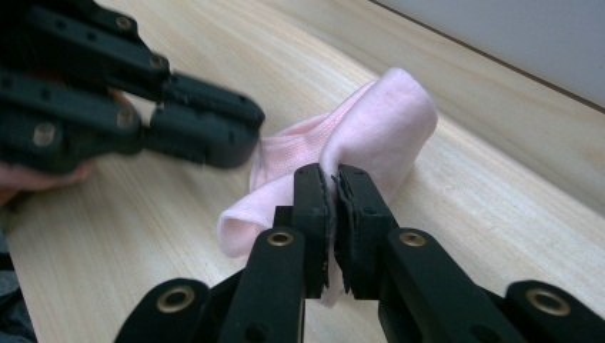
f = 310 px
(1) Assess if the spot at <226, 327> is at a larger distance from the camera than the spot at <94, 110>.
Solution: No
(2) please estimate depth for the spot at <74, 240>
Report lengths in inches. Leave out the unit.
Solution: 6.8
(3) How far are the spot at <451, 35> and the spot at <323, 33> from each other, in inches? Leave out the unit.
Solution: 2.9
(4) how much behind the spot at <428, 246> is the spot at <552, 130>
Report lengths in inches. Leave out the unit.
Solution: 2.9
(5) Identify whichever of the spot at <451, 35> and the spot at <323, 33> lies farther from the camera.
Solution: spot at <323, 33>
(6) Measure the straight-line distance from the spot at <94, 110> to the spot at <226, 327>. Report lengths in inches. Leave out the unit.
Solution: 3.5
